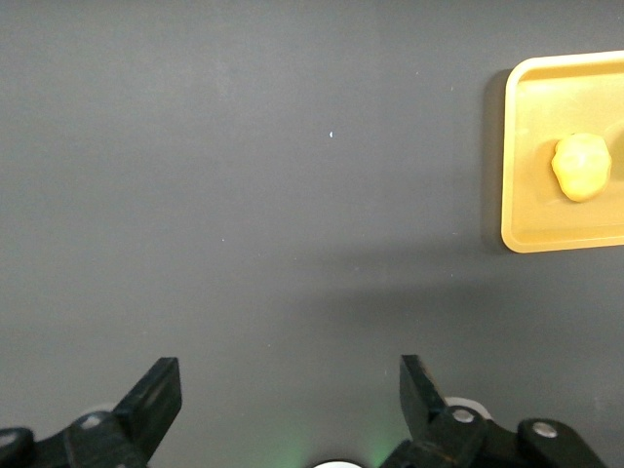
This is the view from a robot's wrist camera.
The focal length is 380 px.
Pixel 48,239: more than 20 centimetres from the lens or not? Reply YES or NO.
YES
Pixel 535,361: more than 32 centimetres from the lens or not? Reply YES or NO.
YES
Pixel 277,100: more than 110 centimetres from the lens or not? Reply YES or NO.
NO
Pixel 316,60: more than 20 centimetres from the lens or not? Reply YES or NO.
YES
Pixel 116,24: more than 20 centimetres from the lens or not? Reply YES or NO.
YES
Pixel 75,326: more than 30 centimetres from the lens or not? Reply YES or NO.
YES
